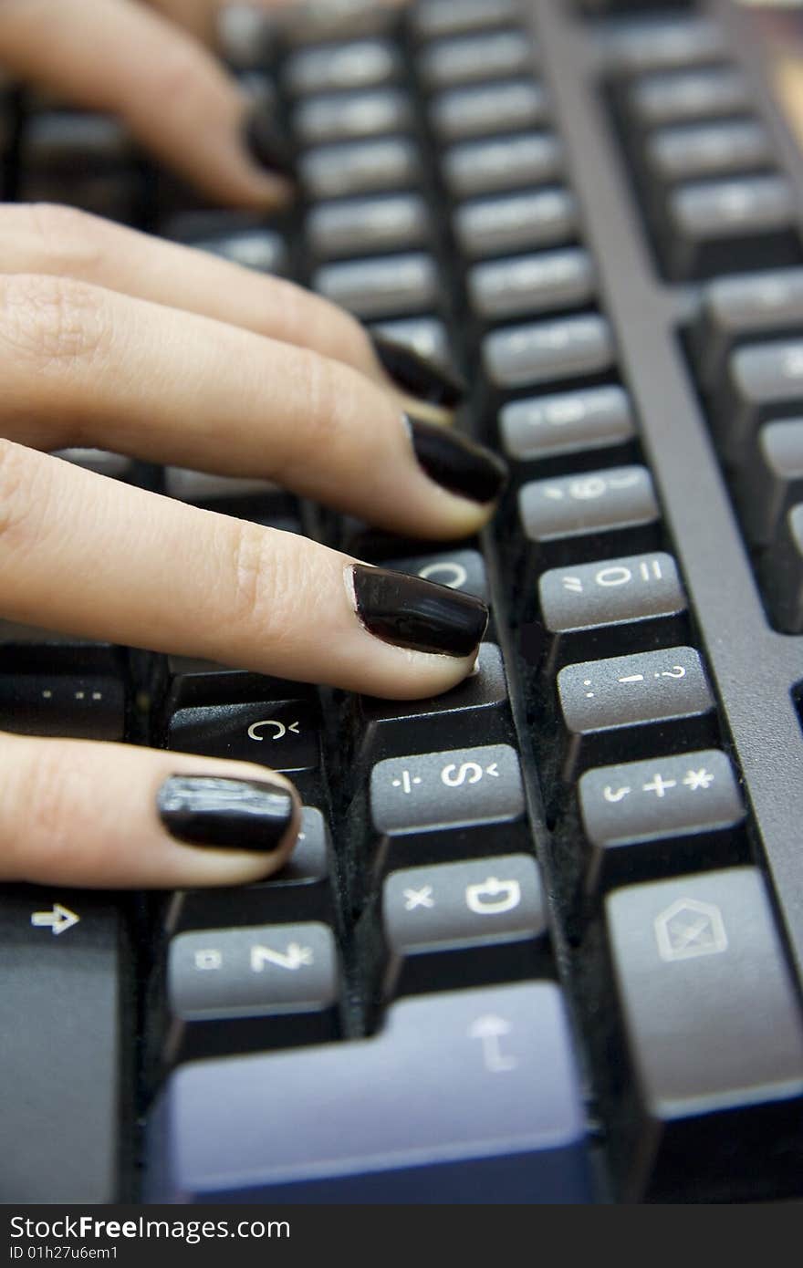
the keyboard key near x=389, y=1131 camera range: 15.8 centimetres.
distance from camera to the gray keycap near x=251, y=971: 16.5 centimetres.
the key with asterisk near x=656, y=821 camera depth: 17.0 centimetres.
